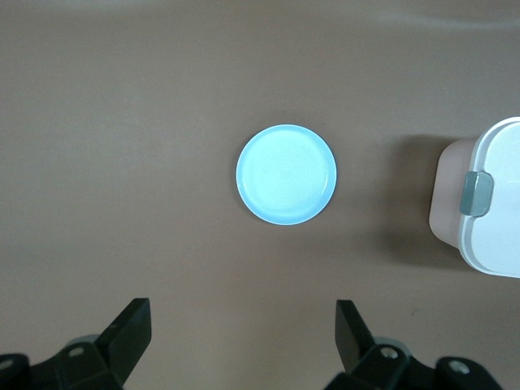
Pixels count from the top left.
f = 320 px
Is the breadth of the blue plate smaller than 40 centimetres?
Yes.
Where along the depth axis is the white box, counting from the camera (centimeters)?
Its depth is about 45.7 centimetres.
